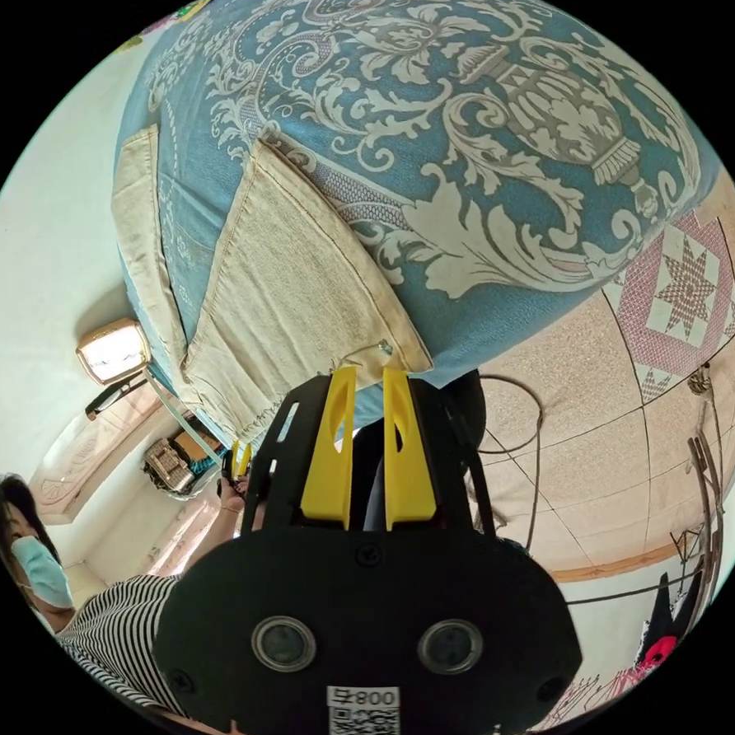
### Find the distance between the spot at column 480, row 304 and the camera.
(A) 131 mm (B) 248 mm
A

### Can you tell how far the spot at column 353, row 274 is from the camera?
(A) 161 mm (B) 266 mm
A

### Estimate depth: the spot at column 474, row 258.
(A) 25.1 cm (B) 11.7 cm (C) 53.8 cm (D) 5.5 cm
B

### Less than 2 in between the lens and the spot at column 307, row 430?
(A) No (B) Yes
A

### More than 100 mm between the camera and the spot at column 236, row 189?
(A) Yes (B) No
A

